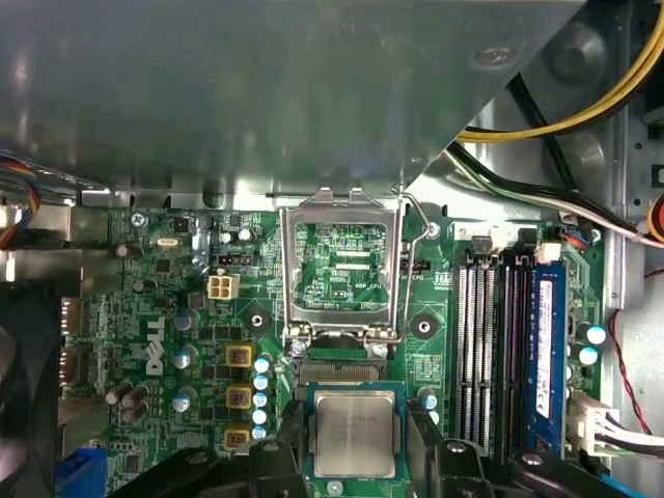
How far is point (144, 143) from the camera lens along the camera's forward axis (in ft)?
0.363

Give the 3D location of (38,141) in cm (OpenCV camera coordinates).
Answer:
(-8.0, -3.1, 11.1)

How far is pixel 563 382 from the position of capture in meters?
0.150

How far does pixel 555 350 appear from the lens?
0.156m

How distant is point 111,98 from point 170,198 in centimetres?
12.2

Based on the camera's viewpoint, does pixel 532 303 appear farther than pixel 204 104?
Yes

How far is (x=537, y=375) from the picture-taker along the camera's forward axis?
16.8cm

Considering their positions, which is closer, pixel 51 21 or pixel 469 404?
pixel 51 21

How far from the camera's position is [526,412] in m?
0.175

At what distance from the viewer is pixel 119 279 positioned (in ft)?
0.605

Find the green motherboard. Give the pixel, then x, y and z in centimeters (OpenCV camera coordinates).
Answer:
(165, 296), at (-7.6, 1.9, 18.6)

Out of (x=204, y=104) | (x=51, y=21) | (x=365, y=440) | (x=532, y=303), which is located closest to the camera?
(x=51, y=21)

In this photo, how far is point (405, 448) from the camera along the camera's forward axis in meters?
0.147

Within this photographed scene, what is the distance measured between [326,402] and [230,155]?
0.093m

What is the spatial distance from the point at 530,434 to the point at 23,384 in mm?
191

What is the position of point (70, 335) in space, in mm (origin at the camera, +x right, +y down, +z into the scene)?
(-118, 37, 183)

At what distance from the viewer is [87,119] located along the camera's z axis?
0.299ft

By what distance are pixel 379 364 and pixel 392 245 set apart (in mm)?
54
